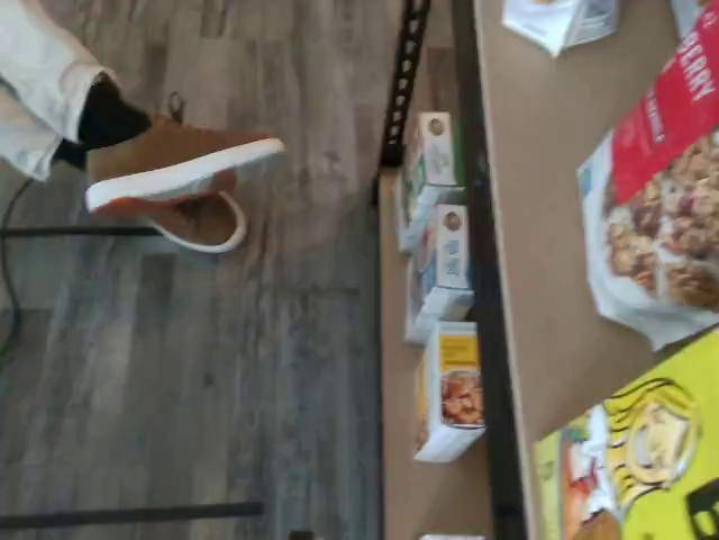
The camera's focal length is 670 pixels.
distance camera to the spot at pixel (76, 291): 44.5 inches
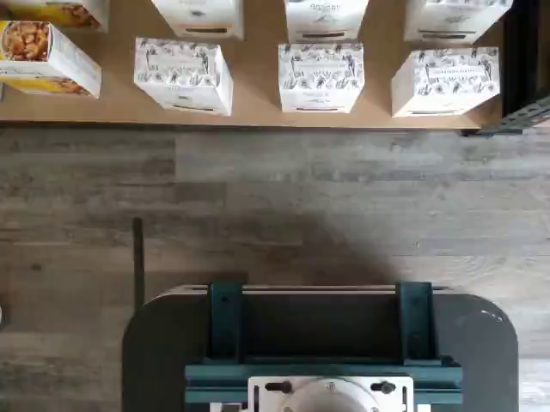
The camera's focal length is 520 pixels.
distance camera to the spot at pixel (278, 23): 37.0 inches
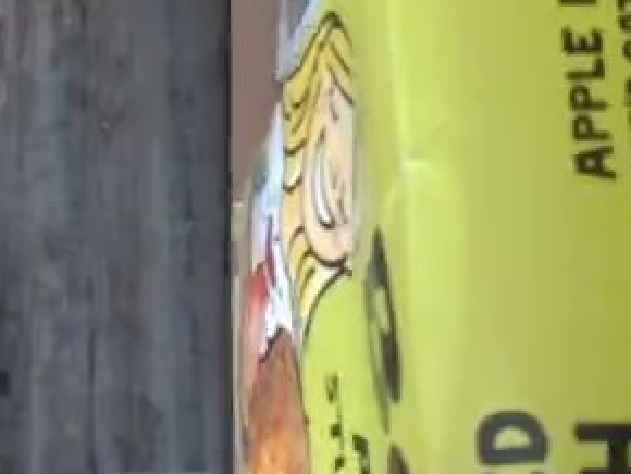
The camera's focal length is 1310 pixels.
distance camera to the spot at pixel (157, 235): 42.0 inches
